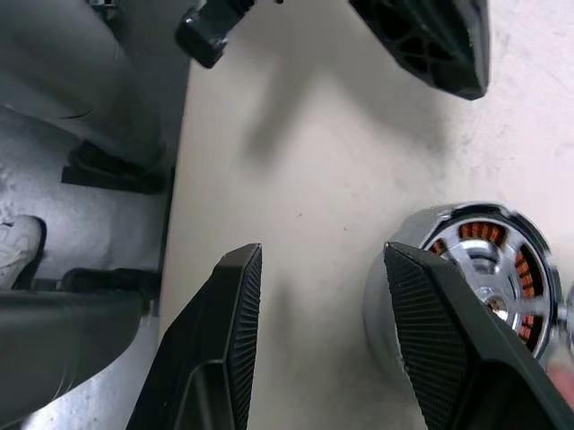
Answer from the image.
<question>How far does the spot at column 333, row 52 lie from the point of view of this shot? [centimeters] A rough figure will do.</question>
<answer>Estimated at 17 centimeters.</answer>
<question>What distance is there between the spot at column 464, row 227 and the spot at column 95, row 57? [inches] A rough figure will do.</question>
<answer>My estimate is 12 inches.</answer>
